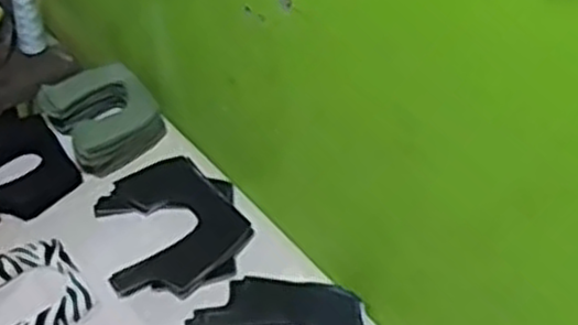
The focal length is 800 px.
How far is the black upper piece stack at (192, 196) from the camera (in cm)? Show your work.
Endpoints: (96, 215), (244, 215)
Physical span ≈ 18.6 cm
Span in pixels = 244 - 96 = 148 px
Depth = focal length × physical span / span in pixels = 800 × 18.6 / 148 = 100.5 cm
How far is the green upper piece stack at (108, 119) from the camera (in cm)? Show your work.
Endpoints: (73, 74), (131, 162)
Physical span ≈ 14.9 cm
Span in pixels = √((131 - 73)² + (162 - 74)²) = 105 px
Depth = focal length × physical span / span in pixels = 800 × 14.9 / 105 = 113.5 cm
